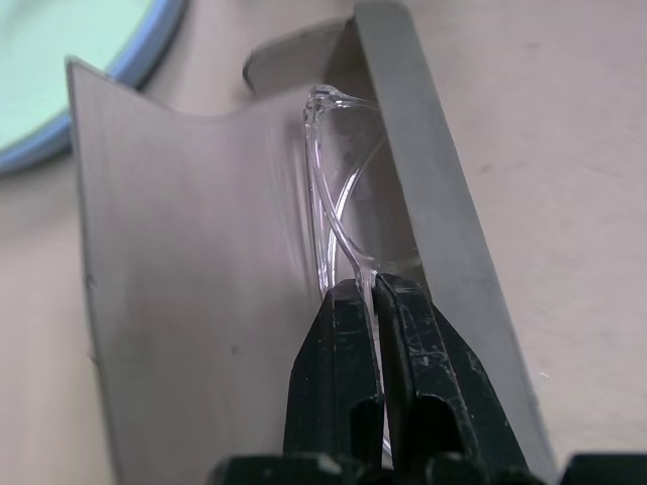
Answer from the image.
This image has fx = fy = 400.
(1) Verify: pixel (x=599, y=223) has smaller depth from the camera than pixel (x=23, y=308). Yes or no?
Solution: yes
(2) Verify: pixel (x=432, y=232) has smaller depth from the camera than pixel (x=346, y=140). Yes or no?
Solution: yes
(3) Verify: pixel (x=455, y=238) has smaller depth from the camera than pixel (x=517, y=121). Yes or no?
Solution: yes
